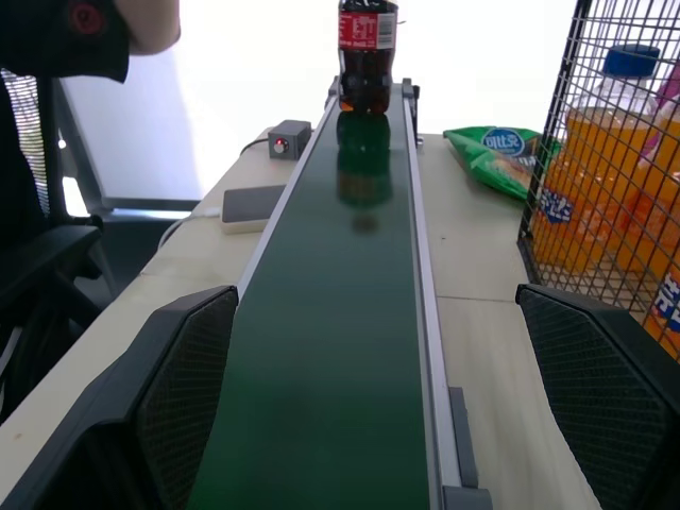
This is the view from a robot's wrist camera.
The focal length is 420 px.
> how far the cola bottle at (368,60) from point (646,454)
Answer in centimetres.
43.9 centimetres
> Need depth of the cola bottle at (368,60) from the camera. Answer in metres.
0.433 metres from the camera.
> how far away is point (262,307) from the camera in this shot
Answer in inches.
Somewhere near 7.5 inches.
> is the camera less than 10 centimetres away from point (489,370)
No.
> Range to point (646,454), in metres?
0.061 metres.
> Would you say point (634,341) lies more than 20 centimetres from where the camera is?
No.
